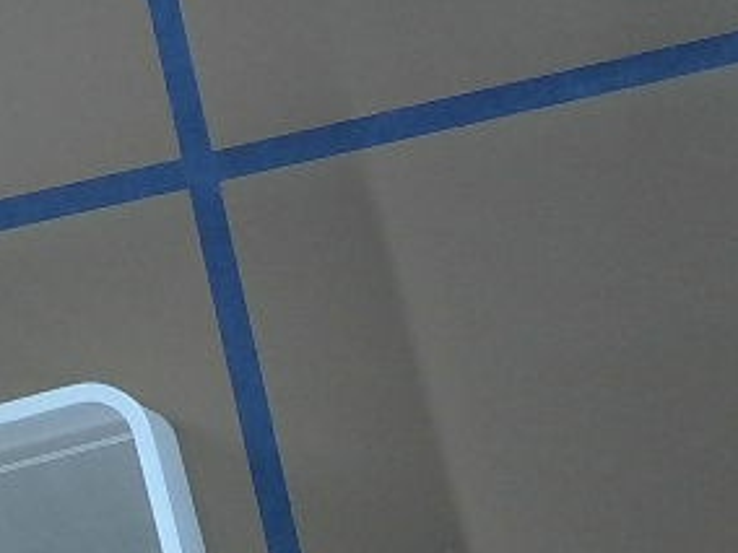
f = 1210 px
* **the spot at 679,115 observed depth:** 38.5 centimetres
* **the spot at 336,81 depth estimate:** 38.2 centimetres
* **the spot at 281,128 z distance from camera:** 38.0 centimetres
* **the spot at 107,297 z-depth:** 37.4 centimetres
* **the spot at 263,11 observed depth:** 38.2 centimetres
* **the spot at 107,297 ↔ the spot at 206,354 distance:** 3.6 centimetres
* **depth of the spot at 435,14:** 38.4 centimetres
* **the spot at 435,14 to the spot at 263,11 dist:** 5.4 centimetres
